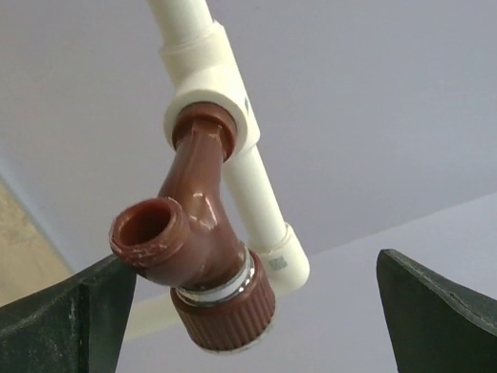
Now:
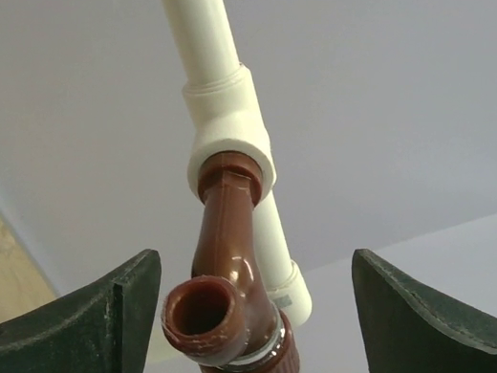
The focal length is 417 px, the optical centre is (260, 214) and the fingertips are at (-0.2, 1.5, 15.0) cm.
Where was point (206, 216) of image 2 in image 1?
[175, 161]
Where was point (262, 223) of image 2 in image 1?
[249, 183]
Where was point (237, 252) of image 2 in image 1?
[199, 190]
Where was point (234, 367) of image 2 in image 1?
[205, 303]
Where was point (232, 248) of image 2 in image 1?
[195, 185]
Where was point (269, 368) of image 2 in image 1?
[237, 303]
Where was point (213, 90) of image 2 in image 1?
[186, 46]
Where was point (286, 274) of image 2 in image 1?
[279, 236]
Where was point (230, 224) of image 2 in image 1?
[195, 165]
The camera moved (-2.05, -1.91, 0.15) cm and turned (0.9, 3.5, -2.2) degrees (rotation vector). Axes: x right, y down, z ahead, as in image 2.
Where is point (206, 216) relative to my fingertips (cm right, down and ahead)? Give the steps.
In image 1: (175, 161)
Lens distortion: small
With the camera's turn undone = (175, 161) rotated by (-0.9, -3.5, 2.2) degrees = (150, 163)
Disparity in x = 150 - 206 = -56 px
Pixels from centre = 150 - 260 = -110 px
Depth = (focal length * move right - pixels from centre * move ahead) / disparity = (417 * (-2.05) - (-110) * 0.15) / (-56) = (-854.85 - (-16.5)) / (-56) = -838.35 / (-56) = 15.0 cm
Right of the camera = (x - centre x) * depth / focal length = (206 - 260) * 15.0 / 417 = -1.9 cm
Down from the camera = (y - centre y) * depth / focal length = (216 - 214) * 15.0 / 417 = 0.1 cm
From the fingertips = (right, down, depth) - fingertips = (-1.9, 0.1, 15.0) - (-0.2, 1.5, 15.0) = (-1.7, -1.4, 0.0) cm
Between the fingers? maybe
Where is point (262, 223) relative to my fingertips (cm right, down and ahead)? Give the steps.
In image 1: (249, 183)
Lens distortion: small
With the camera's turn undone = (249, 183) rotated by (-0.9, -3.5, 2.2) degrees = (225, 189)
Disparity in x = 225 - 262 = -37 px
Pixels from centre = 225 - 260 = -35 px
Depth = (focal length * move right - pixels from centre * move ahead) / disparity = (417 * (-2.05) - (-35) * 0.15) / (-37) = (-854.85 - (-5.25)) / (-37) = -849.6 / (-37) = 23.0 cm
Right of the camera = (x - centre x) * depth / focal length = (262 - 260) * 23.0 / 417 = 0.1 cm
Down from the camera = (y - centre y) * depth / focal length = (223 - 214) * 23.0 / 417 = 0.5 cm
From the fingertips = (right, down, depth) - fingertips = (0.1, 0.5, 23.0) - (-0.2, 1.5, 15.0) = (0.3, -1.0, 8.0) cm
Between the fingers? no
